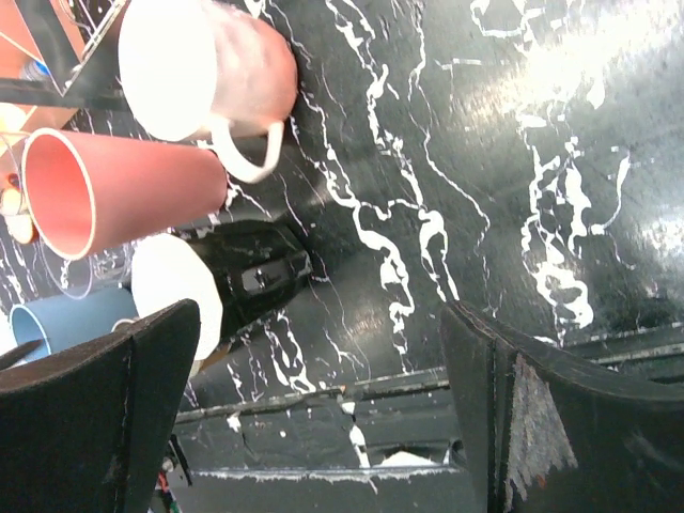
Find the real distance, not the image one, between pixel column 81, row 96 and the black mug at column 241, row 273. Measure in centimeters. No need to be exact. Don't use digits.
Twenty-three centimetres
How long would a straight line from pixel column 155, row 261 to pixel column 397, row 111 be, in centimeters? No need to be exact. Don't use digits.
Eighteen centimetres
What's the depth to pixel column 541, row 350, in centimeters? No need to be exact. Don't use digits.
Ten centimetres
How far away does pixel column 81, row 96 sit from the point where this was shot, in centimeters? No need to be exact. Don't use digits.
Thirty-five centimetres
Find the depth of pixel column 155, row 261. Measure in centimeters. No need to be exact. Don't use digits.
Twenty-six centimetres
